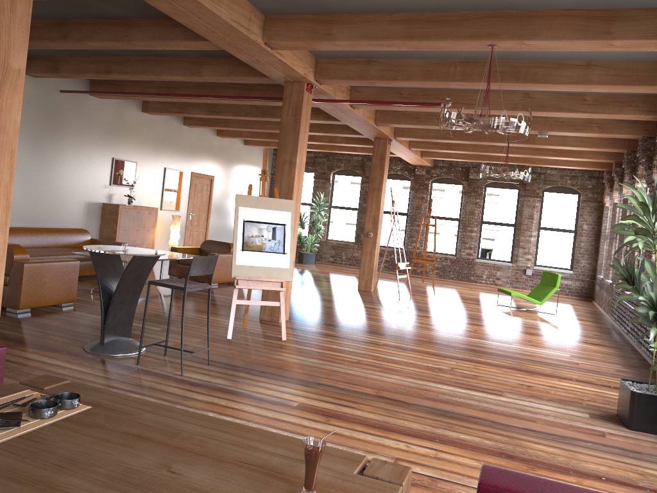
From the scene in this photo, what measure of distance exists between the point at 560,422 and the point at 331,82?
15.4 feet

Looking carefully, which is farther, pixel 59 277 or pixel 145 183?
pixel 145 183

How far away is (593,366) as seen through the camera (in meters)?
6.68

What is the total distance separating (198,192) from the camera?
1391 centimetres

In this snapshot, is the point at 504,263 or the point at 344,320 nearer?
the point at 344,320

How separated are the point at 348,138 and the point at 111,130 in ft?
17.0

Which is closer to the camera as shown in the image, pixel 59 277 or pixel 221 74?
pixel 59 277

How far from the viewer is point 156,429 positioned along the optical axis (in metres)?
2.17

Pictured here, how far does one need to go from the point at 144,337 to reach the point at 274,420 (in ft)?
7.97

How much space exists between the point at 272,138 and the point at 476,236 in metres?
6.14

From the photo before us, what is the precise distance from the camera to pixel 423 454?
359 centimetres

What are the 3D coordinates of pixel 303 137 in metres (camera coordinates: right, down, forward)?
(-0.33, -1.06, 7.33)

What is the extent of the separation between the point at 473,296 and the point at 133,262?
9.14m

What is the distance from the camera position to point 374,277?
11.5m

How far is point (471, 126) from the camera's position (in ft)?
15.8

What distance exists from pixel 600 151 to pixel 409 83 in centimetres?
637

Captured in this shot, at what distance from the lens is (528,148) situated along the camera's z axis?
11842 millimetres

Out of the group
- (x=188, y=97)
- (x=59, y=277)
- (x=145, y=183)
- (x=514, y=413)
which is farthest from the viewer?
(x=145, y=183)

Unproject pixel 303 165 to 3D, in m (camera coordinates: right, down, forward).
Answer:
(-0.33, -0.71, 7.43)

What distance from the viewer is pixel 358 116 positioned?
30.2ft

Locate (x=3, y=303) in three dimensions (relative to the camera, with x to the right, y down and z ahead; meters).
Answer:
(-3.58, 0.92, 6.26)

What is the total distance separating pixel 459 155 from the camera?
1376 cm

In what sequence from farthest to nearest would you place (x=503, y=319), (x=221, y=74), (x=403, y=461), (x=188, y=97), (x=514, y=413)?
(x=503, y=319)
(x=188, y=97)
(x=221, y=74)
(x=514, y=413)
(x=403, y=461)
